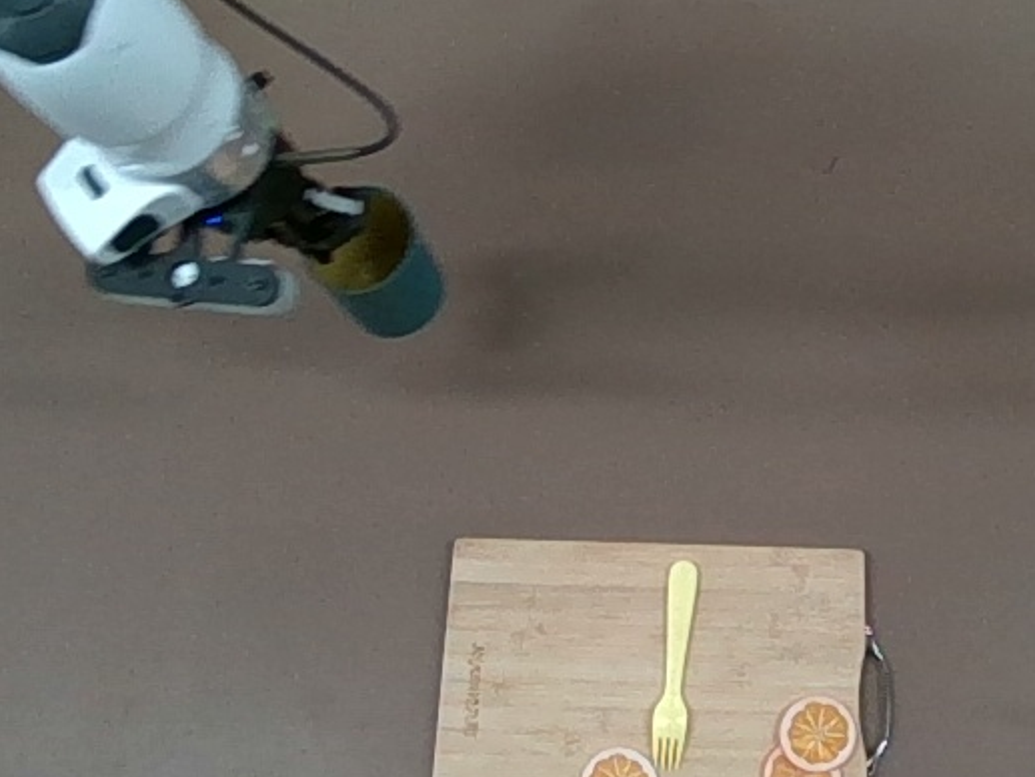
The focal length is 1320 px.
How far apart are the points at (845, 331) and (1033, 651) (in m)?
0.304
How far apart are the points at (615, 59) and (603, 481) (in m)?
0.404
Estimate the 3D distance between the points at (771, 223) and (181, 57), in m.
0.621
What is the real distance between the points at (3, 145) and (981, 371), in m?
0.911
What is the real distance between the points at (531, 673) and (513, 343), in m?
0.284
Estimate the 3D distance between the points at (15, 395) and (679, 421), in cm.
57.3
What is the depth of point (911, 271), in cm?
115.8
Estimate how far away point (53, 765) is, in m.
1.021
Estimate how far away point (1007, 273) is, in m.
1.158
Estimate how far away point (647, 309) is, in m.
1.147
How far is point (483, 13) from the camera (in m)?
1.257
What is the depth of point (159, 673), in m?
1.047
